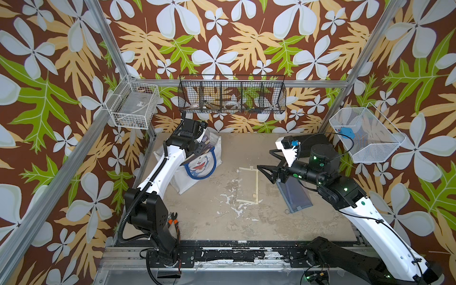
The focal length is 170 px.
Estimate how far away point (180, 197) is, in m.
0.94
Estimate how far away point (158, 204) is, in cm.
44.8
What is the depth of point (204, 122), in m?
0.77
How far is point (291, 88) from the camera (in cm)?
100.4
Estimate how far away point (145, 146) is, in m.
1.19
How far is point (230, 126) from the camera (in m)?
1.24
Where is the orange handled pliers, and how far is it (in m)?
(173, 216), 0.872 m
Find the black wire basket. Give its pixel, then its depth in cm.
(201, 93), 98.6 cm
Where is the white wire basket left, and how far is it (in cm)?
(134, 102), 88.1 cm
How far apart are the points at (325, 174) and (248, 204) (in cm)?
52.3
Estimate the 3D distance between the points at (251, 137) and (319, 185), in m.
0.76
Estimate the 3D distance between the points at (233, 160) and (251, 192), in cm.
23.8
